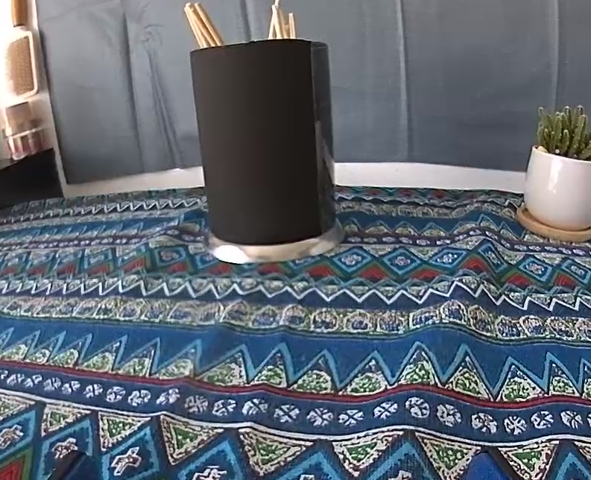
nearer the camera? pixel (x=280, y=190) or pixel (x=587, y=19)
Pixel (x=280, y=190).
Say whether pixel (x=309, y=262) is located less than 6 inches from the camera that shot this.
Nope.
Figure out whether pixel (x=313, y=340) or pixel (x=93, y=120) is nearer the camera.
Pixel (x=313, y=340).
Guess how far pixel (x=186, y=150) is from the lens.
26.6 inches.
